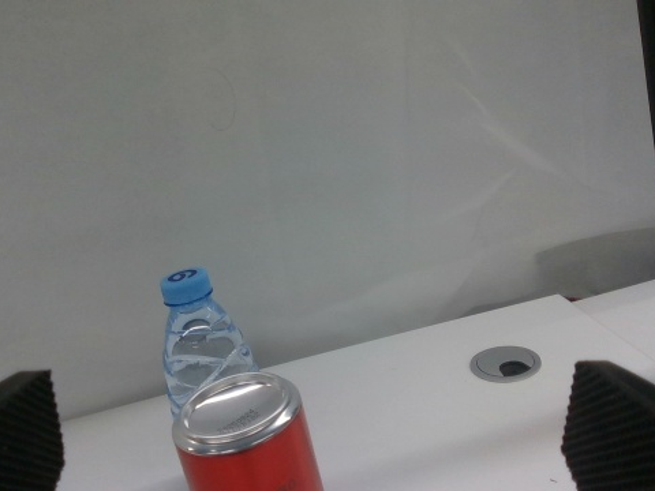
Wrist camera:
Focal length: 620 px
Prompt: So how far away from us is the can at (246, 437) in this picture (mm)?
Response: ~287 mm.

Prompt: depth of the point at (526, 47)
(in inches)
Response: ~23.9 in.

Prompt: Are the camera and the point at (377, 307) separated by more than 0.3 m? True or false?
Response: True.

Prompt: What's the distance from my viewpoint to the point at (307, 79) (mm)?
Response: ~558 mm.

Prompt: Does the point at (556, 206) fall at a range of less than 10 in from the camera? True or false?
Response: False.

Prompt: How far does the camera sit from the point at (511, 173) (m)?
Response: ~0.640 m.

